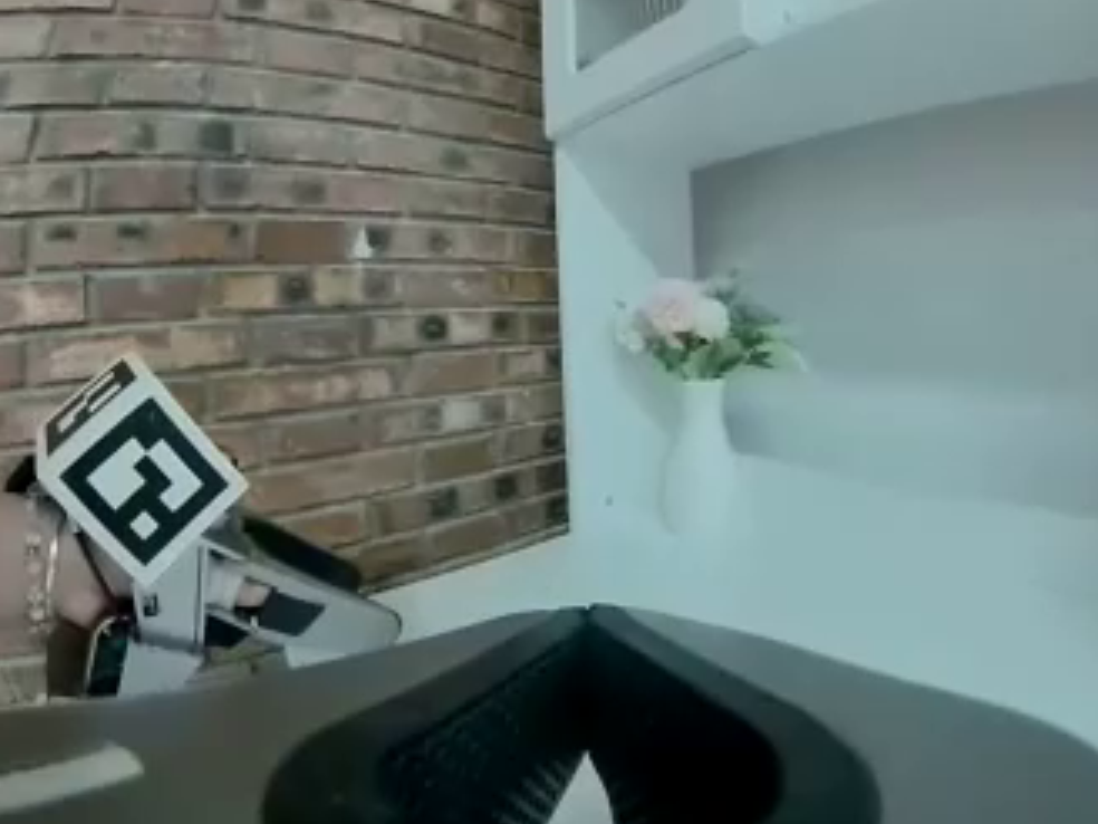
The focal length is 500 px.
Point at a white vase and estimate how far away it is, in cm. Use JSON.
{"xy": [701, 463], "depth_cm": 60.4}
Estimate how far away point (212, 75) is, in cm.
44.6
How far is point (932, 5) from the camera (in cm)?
27.9
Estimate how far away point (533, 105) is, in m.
0.722
